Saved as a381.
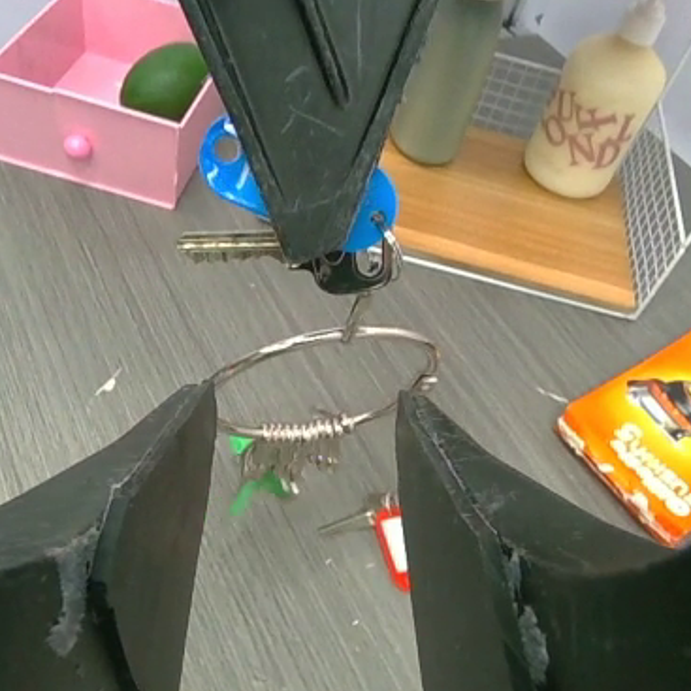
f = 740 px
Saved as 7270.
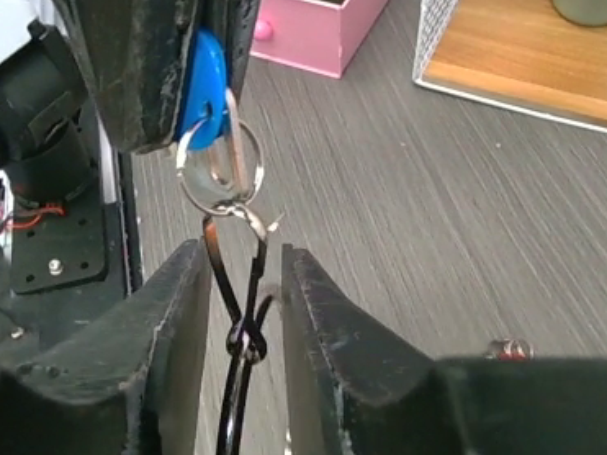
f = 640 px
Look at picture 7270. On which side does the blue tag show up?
Left.
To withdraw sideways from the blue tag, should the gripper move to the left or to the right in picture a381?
Right.
